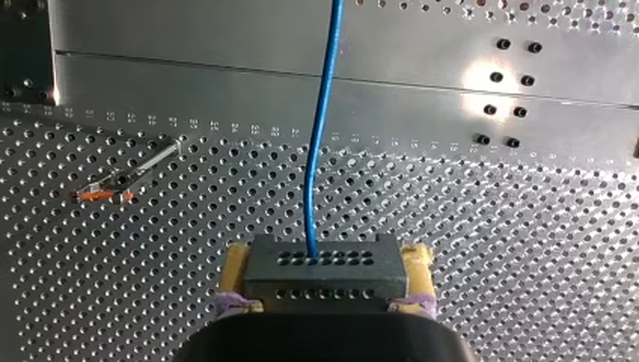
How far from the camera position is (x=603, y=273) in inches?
19.66

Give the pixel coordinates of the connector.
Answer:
[324, 279]

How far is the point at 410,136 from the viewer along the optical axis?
430 mm

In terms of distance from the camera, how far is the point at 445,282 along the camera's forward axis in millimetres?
497

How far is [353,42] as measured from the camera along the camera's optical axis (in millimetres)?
404

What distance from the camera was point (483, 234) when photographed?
19.01 inches

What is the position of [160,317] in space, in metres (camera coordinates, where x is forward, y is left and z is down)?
(0.494, 0.174, 0.134)

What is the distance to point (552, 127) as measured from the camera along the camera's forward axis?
42.8 cm

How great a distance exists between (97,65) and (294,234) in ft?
0.788

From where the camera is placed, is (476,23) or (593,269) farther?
(593,269)

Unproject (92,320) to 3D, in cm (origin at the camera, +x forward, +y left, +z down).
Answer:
(48.9, 24.5, 13.6)

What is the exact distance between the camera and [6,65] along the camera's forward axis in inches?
15.80

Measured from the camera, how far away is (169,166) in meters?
0.436

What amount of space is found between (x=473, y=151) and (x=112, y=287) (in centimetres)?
39.2

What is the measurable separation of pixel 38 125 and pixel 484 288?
0.480m

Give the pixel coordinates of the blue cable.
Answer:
(329,61)

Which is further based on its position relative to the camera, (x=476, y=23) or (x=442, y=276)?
(x=442, y=276)

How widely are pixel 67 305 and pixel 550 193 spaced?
0.514 metres
